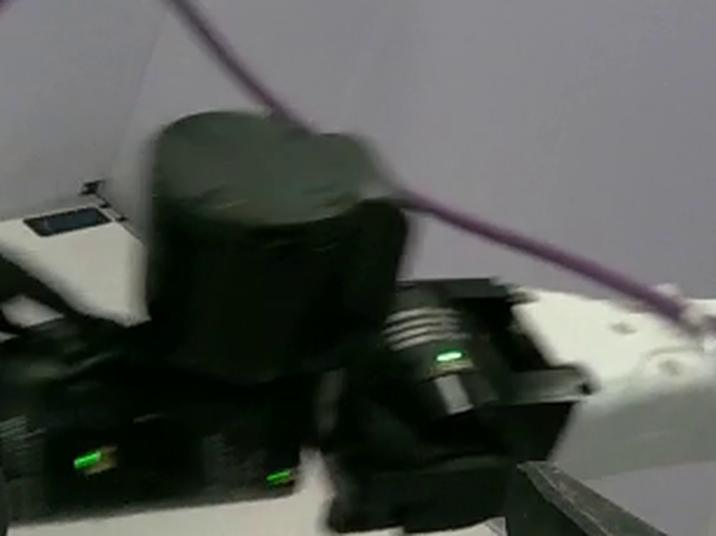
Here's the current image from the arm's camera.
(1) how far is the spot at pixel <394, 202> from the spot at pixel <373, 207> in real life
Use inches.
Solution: 0.3 in
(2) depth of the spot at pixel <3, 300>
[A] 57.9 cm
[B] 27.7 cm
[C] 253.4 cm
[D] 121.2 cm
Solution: B
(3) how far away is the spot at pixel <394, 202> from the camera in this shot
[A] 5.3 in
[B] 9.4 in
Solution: B
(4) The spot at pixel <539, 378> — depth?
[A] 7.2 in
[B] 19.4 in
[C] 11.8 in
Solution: C
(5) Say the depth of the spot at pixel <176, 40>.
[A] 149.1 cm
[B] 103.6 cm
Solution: B
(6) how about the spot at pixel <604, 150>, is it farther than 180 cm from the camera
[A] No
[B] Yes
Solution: A
